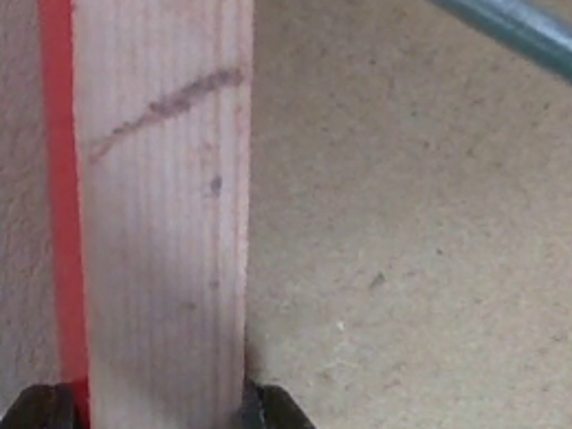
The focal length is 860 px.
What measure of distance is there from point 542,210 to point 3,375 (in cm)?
6.5

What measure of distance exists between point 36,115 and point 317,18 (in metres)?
0.03

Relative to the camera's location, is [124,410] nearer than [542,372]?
Yes

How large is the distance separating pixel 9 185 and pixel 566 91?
6.1cm

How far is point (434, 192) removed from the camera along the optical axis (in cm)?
9.7

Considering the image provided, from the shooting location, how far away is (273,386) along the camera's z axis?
0.303 ft

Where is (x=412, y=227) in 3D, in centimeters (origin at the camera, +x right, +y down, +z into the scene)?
(1.3, 0.1, 9.8)

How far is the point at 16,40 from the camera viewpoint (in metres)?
0.08

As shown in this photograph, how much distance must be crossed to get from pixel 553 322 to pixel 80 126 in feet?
0.23

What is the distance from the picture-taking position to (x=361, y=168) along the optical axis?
0.09 metres

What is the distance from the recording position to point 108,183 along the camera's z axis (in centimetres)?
7.1

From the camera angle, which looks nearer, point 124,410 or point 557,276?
point 124,410

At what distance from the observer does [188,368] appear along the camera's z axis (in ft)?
0.27

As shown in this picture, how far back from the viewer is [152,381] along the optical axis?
81 mm

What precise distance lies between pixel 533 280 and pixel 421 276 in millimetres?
15

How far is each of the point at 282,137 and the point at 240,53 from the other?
0.059ft

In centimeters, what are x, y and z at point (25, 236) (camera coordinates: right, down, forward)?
(-2.8, 0.2, 9.1)

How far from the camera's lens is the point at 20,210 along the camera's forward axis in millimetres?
90

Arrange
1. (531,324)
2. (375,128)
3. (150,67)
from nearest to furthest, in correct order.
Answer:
(150,67) → (375,128) → (531,324)

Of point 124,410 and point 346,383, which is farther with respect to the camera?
point 346,383

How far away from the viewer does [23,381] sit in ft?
0.33

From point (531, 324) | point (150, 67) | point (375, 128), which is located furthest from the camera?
point (531, 324)

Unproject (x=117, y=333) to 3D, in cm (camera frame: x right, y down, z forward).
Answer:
(-1.5, 1.1, 7.7)
